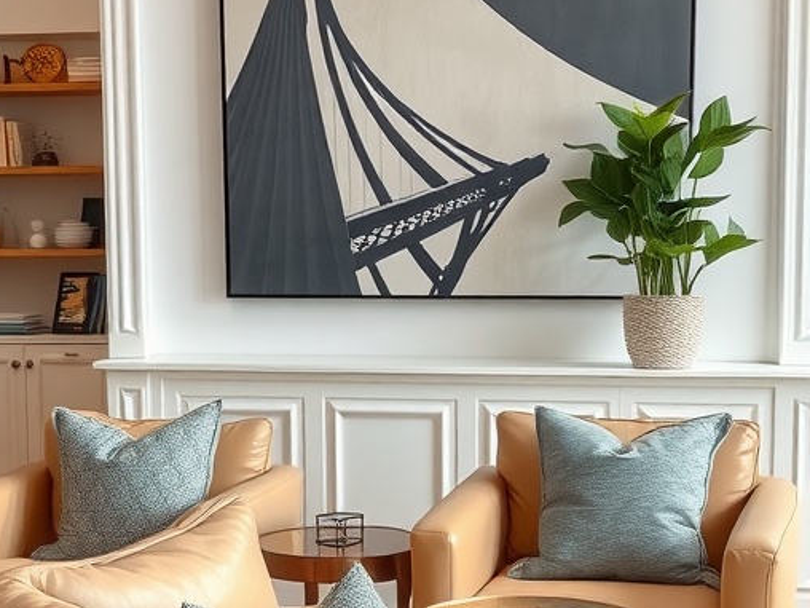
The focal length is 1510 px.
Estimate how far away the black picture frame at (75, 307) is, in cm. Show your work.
Opposite edges: (78, 272), (78, 335)
Physical size ≈ 26.7 cm
Size in pixels = 335 - 272 = 63 px
Depth = focal length * physical size / size in pixels = 1510 * 26.7 / 63 = 640.0 cm
